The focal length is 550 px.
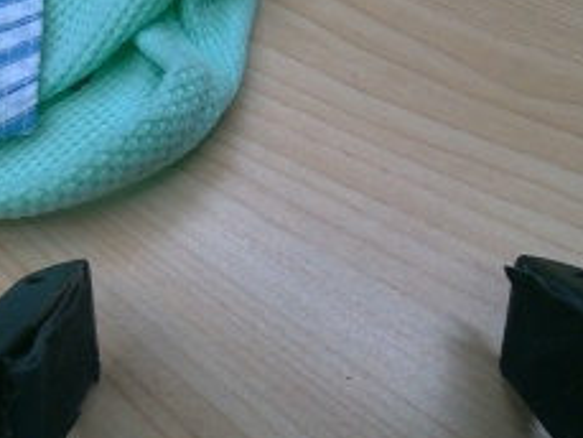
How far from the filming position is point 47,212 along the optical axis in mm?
114

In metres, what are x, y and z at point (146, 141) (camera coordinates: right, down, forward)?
(-0.030, -0.016, 0.113)

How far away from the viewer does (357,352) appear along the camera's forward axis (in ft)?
0.356

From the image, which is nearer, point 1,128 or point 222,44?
point 1,128

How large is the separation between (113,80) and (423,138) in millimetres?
77

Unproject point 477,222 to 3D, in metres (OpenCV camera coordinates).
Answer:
(0.041, 0.001, 0.126)

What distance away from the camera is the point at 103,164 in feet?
0.365

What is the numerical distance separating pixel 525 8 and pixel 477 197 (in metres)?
0.069

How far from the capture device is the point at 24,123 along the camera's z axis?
0.400 feet

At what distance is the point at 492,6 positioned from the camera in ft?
0.539

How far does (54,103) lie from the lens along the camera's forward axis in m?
0.132

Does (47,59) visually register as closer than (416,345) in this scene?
No

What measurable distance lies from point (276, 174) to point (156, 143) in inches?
1.14

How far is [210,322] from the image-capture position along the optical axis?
109 millimetres

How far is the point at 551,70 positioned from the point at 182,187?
0.102m

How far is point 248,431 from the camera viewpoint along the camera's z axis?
0.099 m

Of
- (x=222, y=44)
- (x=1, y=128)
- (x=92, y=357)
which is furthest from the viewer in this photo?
(x=222, y=44)

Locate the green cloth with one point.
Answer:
(126, 113)
